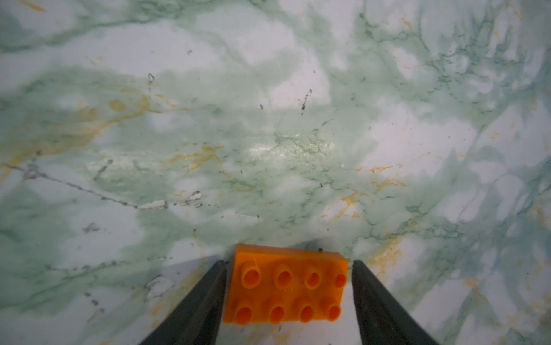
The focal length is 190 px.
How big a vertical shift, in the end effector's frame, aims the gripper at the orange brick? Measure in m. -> 0.004 m down
